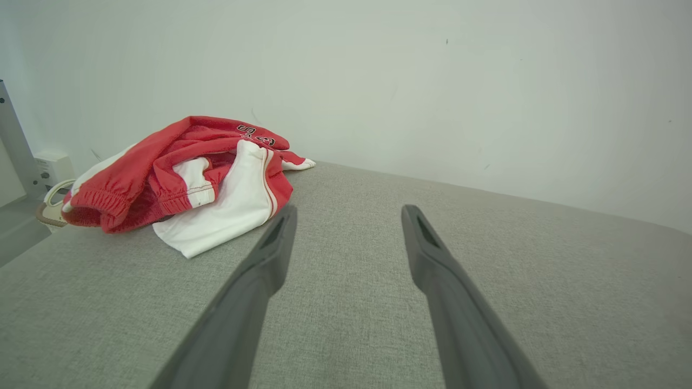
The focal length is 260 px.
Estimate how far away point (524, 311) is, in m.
0.22
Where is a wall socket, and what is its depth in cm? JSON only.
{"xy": [54, 163], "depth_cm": 65.1}
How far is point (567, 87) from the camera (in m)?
0.53
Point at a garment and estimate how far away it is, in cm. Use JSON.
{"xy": [212, 162], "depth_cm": 27.8}
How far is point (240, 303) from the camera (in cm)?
6.4
